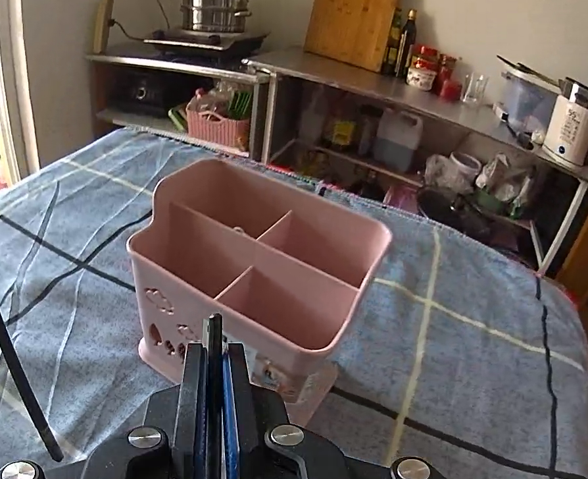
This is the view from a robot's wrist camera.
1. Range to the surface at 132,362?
It's about 11.5 inches away.
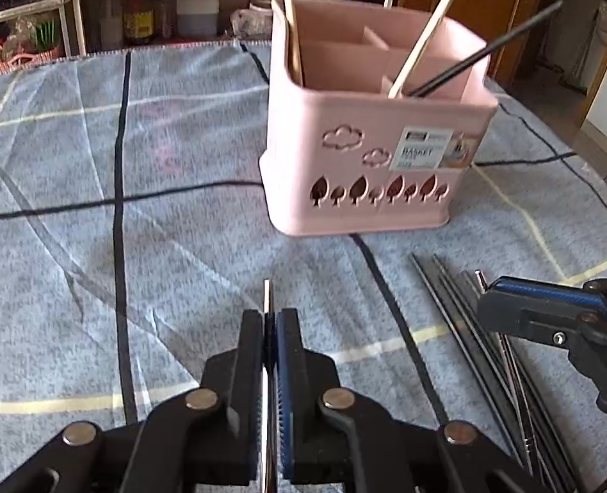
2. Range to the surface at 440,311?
It's about 9.7 inches away.
